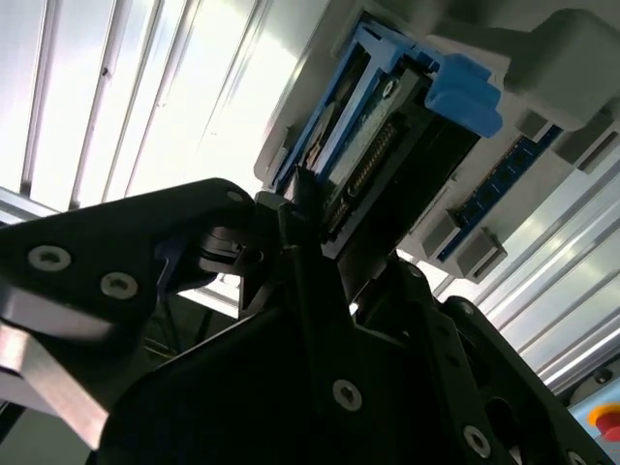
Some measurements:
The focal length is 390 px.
I'd like the distance from the camera to the spot at pixel (593, 36). Answer in centimeters. Round it.
approximately 11 centimeters
Given the spot at pixel (517, 77) and the spot at pixel (562, 170), return the one closer to the camera.
the spot at pixel (517, 77)
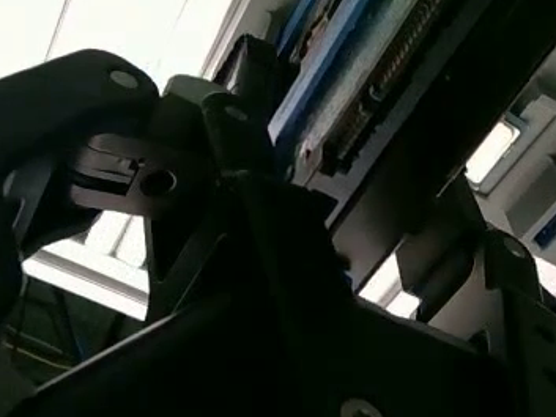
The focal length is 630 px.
I'd like the distance from the camera to the spot at pixel (507, 328). Answer in centimeters. Round it.
approximately 9 centimeters
Given the spot at pixel (553, 246) and the spot at pixel (530, 334), return the one closer to the camera.
the spot at pixel (530, 334)
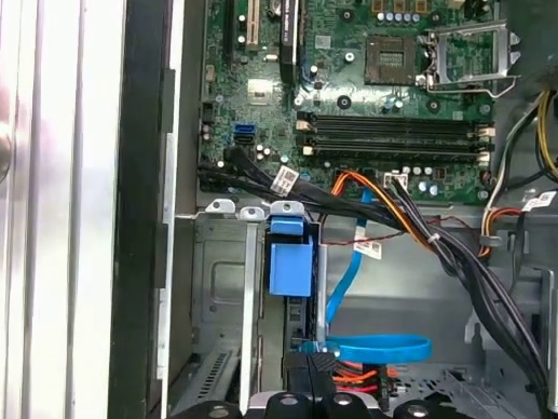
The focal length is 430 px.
I'd like the distance from the camera to the spot at pixel (42, 83). Answer in centimeters. Round it.
approximately 39 centimeters
Given the spot at pixel (11, 15) and the spot at pixel (250, 315), return the one closer to the camera.
the spot at pixel (250, 315)
